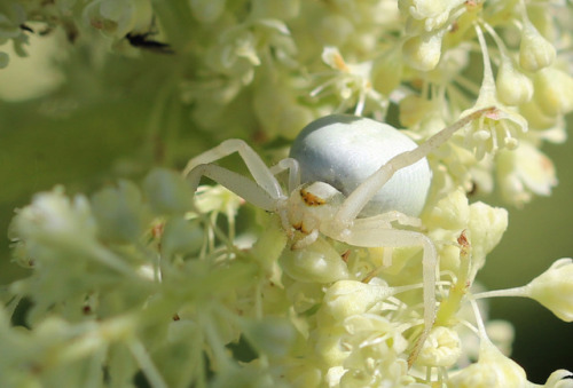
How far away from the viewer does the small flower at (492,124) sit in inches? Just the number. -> 2.4
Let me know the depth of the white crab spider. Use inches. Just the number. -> 2.4
